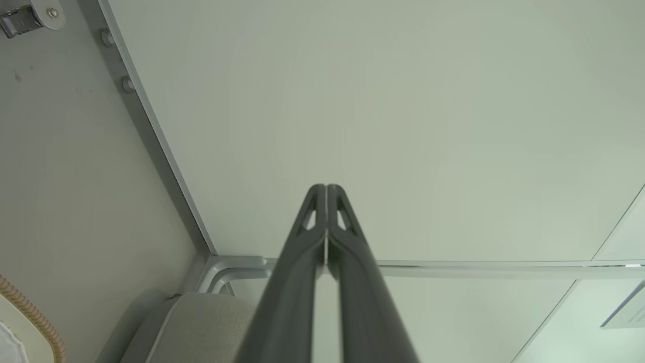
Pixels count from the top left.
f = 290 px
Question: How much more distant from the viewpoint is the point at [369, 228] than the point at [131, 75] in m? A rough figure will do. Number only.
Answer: 0.21

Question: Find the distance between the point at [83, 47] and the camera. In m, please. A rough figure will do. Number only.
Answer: 0.51

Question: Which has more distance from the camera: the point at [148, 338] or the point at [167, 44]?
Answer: point at [148, 338]

